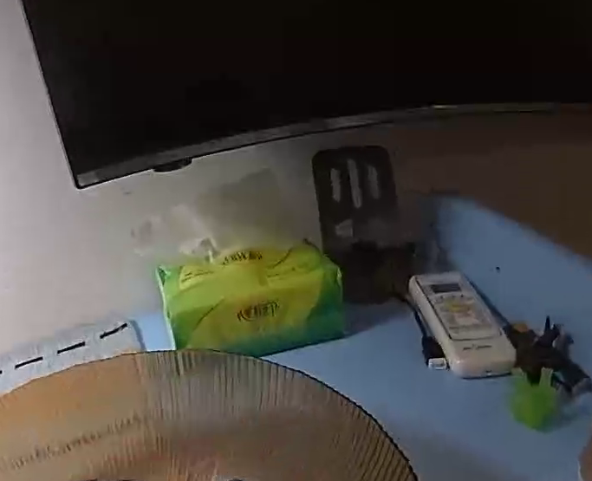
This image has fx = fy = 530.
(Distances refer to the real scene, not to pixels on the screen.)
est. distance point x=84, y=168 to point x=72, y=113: 3.6cm
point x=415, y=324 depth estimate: 43.3cm
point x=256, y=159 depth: 46.0cm
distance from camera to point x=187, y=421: 27.6cm
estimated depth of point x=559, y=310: 37.2cm
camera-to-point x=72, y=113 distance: 29.6cm
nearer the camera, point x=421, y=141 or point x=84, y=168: point x=84, y=168
